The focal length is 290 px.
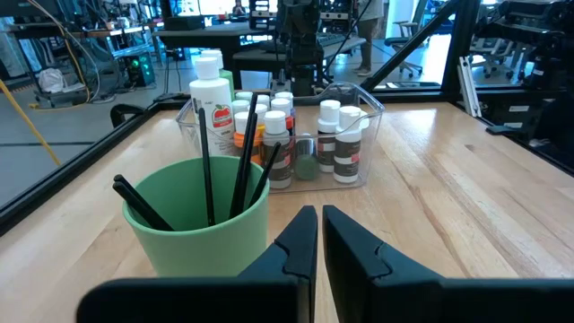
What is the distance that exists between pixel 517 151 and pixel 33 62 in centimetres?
501.8

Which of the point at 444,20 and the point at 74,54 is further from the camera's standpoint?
the point at 74,54

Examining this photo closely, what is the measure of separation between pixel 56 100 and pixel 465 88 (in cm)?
470.2

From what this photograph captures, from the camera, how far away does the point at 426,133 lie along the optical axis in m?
0.562

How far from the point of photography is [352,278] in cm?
7.0

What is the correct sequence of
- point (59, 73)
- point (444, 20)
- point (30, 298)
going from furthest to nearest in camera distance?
point (59, 73) → point (444, 20) → point (30, 298)

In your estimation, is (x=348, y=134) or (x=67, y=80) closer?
(x=348, y=134)

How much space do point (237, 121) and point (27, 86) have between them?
17.404ft

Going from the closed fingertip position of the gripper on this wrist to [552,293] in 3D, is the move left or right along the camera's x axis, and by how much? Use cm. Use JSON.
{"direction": "right", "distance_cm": 2.2}

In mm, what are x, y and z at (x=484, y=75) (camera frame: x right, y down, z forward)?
(2841, -1288, 4179)

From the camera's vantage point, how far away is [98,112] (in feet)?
11.614

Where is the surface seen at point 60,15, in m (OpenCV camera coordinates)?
(-2.813, -1.827, 3.531)

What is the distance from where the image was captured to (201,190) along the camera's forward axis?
22.6 centimetres

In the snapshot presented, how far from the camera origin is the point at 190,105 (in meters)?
0.388

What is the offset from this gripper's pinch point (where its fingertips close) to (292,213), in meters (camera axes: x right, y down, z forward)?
(-0.006, 0.042, 0.248)

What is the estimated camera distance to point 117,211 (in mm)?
371

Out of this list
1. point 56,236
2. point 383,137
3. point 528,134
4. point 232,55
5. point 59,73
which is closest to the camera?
point 56,236

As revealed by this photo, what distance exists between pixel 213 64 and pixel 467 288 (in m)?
0.369

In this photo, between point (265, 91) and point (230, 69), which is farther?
point (230, 69)

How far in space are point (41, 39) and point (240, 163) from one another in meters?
4.856

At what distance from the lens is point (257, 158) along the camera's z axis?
380 millimetres

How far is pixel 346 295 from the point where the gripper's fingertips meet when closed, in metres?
0.038

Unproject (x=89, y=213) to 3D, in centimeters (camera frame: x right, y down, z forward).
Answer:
(-25.7, 6.2, 36.9)

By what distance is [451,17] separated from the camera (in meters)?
0.677

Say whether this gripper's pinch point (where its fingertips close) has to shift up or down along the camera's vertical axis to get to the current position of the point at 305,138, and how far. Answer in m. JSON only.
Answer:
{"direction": "up", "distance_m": 0.052}

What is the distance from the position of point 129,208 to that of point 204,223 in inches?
2.63

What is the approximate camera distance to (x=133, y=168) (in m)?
0.472
